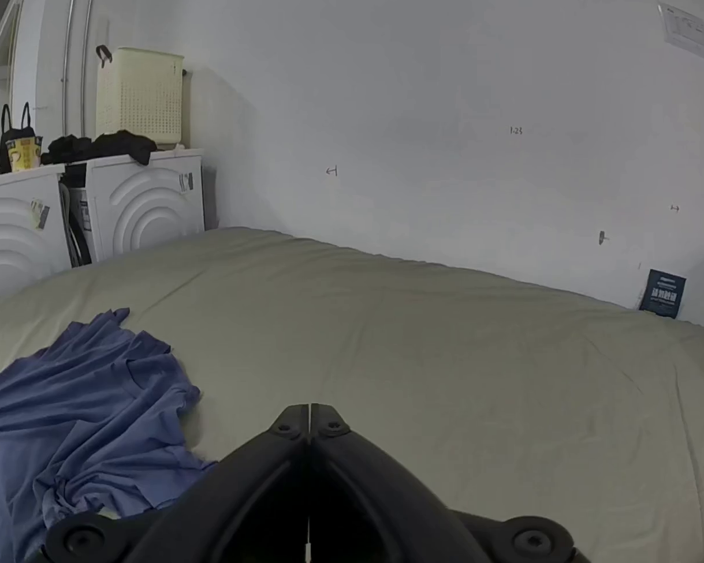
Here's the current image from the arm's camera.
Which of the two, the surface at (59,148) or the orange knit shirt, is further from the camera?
No orange knit shirt visible
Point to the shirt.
(68,415)
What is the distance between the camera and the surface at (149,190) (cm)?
106.7 centimeters
